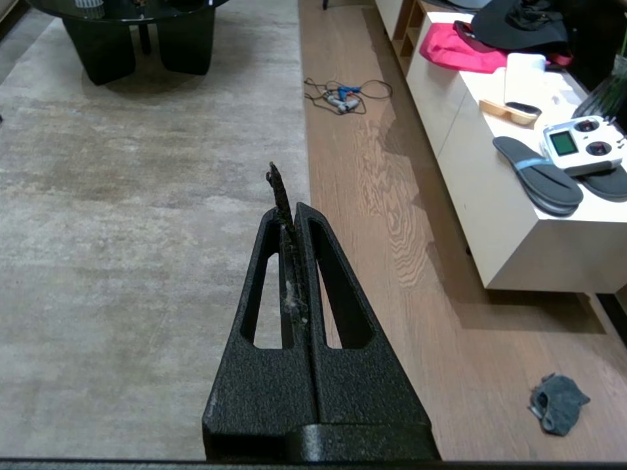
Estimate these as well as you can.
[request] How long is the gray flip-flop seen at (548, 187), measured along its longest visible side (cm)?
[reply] Around 25.2 centimetres, longest side.
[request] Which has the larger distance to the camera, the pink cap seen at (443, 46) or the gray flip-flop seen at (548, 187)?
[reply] The pink cap is more distant.
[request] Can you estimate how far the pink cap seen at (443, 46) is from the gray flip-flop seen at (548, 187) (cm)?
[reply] I'd say 70.7 centimetres.
